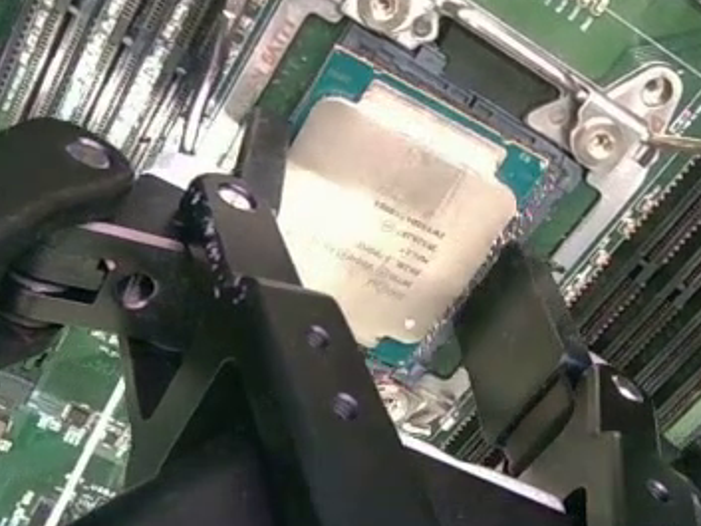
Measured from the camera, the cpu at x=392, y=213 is 0.143 m away.
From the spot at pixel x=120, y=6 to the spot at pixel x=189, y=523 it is 0.099 m.
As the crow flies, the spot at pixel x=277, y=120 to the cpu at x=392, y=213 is 0.027 m.
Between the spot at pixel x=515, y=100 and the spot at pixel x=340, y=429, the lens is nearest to the spot at pixel x=340, y=429.
